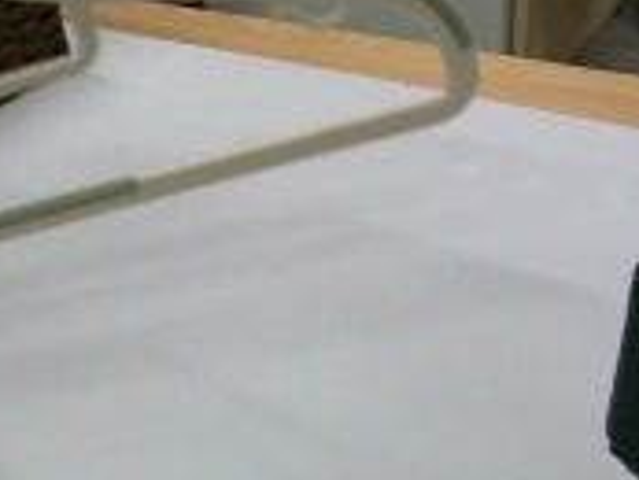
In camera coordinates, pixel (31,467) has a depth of 270 mm.
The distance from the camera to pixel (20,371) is 311 mm.
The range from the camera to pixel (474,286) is 333 mm.
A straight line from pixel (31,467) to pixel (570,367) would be 193 mm long.
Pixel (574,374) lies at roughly 291 mm from the camera.
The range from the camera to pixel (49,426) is 286 mm.
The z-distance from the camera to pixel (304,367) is 302 mm.
